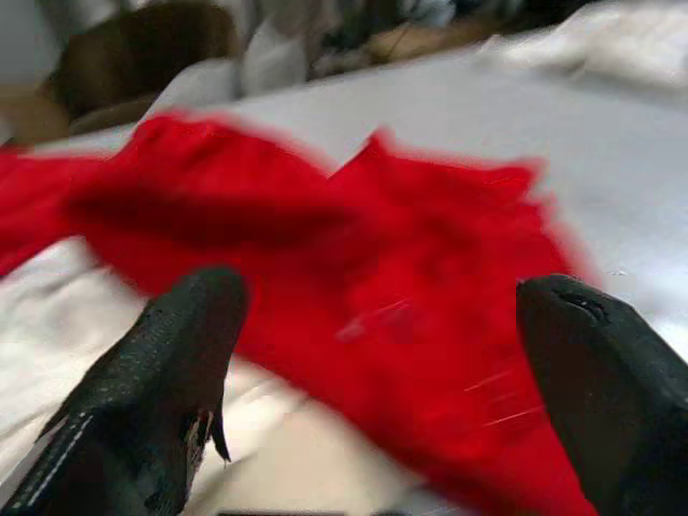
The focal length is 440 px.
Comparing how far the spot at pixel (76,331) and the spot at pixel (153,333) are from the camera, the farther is the spot at pixel (76,331).
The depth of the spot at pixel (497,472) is 12 cm.
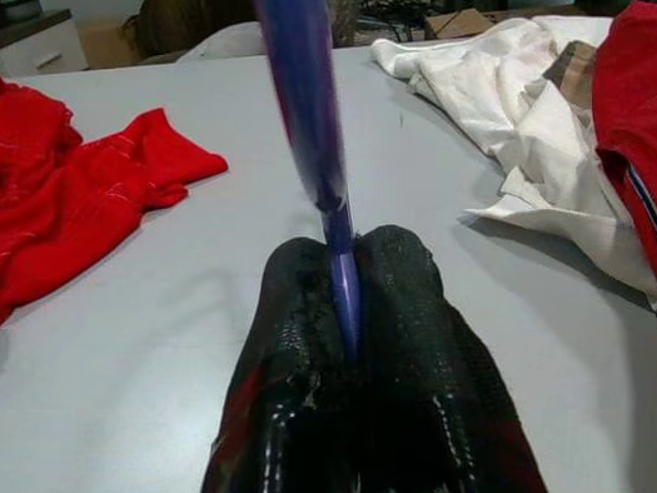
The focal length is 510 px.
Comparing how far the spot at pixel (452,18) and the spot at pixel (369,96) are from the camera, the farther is the spot at pixel (452,18).
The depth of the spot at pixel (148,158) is 40 cm.
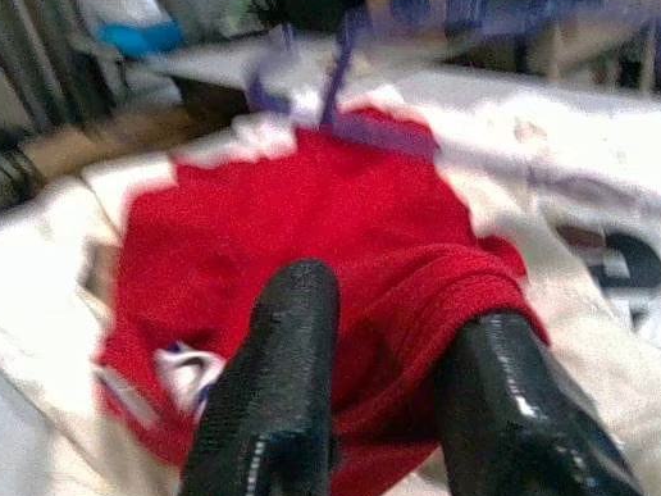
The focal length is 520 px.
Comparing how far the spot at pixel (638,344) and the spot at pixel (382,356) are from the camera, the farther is the spot at pixel (638,344).
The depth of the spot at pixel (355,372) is 9 cm.
